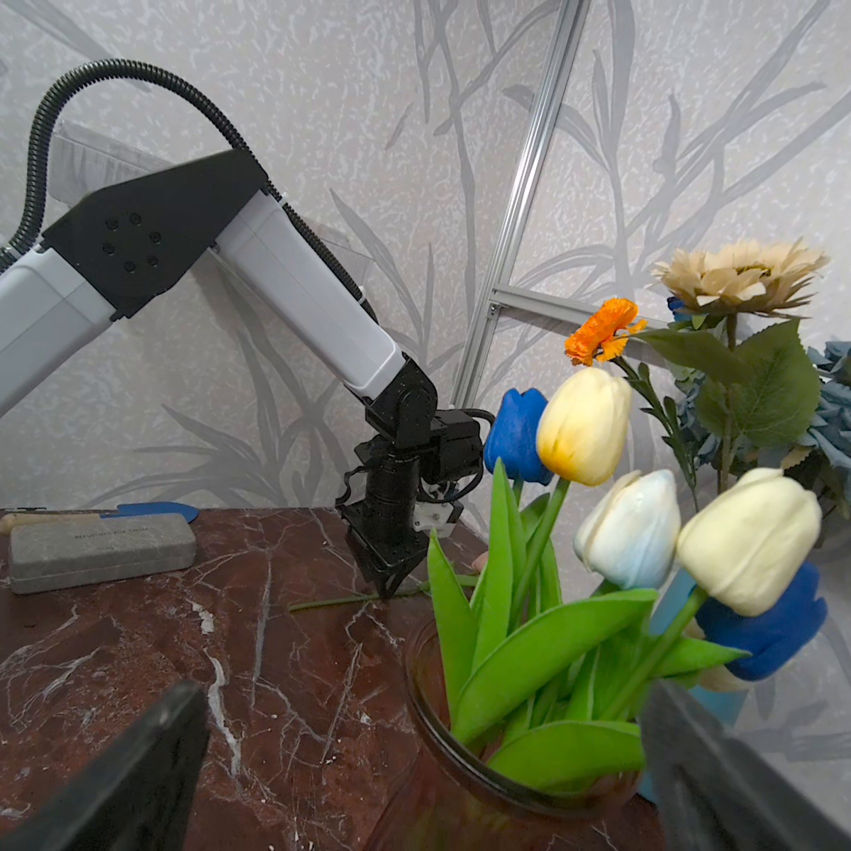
### Would the yellow tulip seen at (581, 435) need to be nudged right or left to be horizontally centred in the image?
Left

### Work out the camera-relative left/right, up/down and forward/back move that takes the blue tulip seen at (510, 445) to the spot where the white tulip seen at (628, 533) is. Report lengths in cm. Round it.
3 centimeters to the right; 3 centimeters down; 4 centimeters back

### Suppose the gripper extends 7 centimeters forward. Do the fingertips end up beyond the point level with the yellow tulip seen at (581, 435)? True or false?
False

